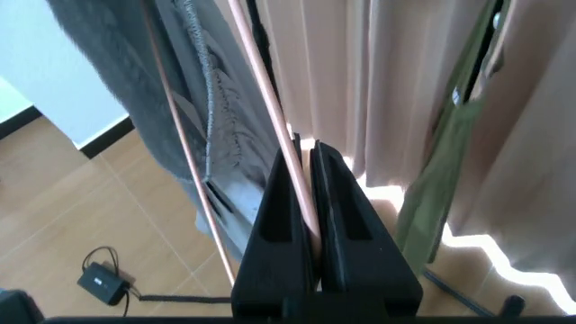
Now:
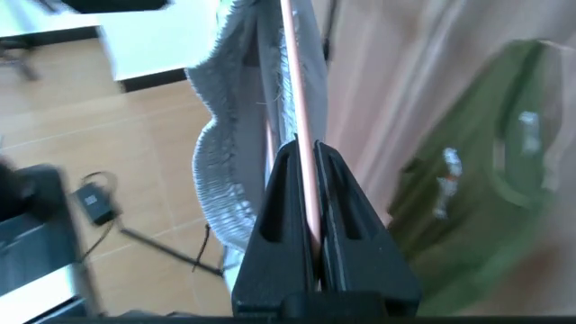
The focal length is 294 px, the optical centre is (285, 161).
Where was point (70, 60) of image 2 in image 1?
[25, 149]
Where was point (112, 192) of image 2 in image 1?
[117, 262]
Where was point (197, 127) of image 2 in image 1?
hidden
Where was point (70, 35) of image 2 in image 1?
[14, 124]
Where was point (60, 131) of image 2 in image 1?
[43, 224]
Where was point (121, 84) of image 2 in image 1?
[84, 151]
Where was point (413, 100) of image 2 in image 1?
[372, 51]
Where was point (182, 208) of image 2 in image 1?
[191, 250]
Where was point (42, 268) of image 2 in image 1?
out of view
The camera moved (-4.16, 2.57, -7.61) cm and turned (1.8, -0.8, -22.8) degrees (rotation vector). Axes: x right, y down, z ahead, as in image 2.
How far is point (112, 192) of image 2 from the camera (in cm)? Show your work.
Same point in image 1: (117, 262)
Lens distortion: small
With the camera's turn undone = (117, 262) rotated by (-1.8, 0.8, 22.8) degrees = (93, 199)
Shift in x = 93 − 112 = -19 px
Pixels from centre = 93 − 285 = -192 px
Depth = (focal length × move right − pixels from centre × move ahead) / shift = (294 × (-4.16) − (-192) × (-7.61)) / (-19) = (-1223.04 − 1461.12) / (-19) = -2684.16 / (-19) = 141.3 cm
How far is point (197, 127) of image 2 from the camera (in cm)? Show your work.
Same point in image 1: hidden, so can't triangulate
Depth by eye ≈ 164.6 cm
